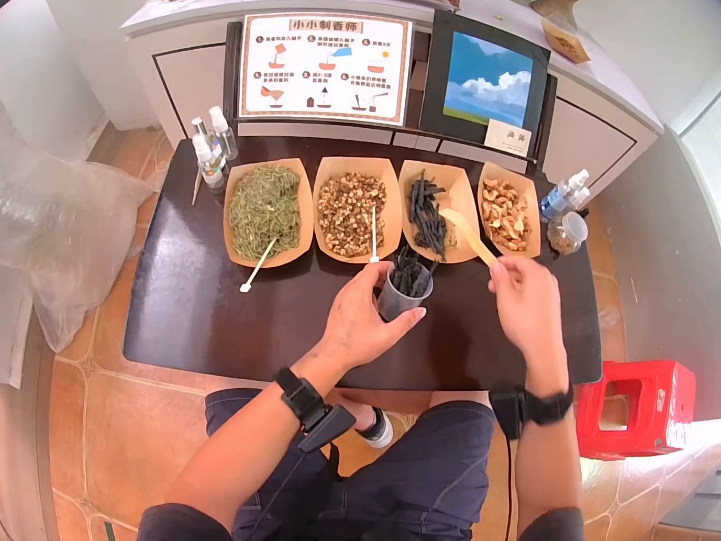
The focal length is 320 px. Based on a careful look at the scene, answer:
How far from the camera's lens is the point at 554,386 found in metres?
0.265

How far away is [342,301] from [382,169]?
231 millimetres

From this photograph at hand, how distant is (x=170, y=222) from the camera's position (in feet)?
1.435

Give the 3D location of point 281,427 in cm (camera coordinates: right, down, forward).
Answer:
(-8.2, 16.5, 30.4)

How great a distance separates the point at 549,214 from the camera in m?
0.490

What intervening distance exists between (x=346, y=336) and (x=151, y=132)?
1429mm

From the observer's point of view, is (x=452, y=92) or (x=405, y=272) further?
(x=452, y=92)

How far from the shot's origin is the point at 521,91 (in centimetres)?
49.1

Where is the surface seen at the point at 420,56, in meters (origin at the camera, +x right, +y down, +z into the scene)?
(0.113, -0.379, 0.469)

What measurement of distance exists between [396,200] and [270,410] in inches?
12.80

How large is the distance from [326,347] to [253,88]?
45.6 centimetres

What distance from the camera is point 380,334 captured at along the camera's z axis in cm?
35.0

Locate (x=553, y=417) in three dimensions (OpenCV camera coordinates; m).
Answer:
(0.205, 0.144, 0.263)

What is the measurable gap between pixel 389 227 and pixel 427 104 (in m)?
0.263

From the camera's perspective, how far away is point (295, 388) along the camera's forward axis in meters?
0.323

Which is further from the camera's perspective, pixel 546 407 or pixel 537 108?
pixel 537 108

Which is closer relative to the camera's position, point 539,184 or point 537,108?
point 537,108

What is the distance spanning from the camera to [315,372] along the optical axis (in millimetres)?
334

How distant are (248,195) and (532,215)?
453mm

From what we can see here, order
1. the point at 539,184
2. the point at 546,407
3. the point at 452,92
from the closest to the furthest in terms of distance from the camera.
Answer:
the point at 546,407 < the point at 452,92 < the point at 539,184

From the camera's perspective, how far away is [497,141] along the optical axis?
0.544m

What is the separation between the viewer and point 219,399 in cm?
44.5

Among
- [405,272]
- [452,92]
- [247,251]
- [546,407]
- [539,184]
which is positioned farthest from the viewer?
[539,184]
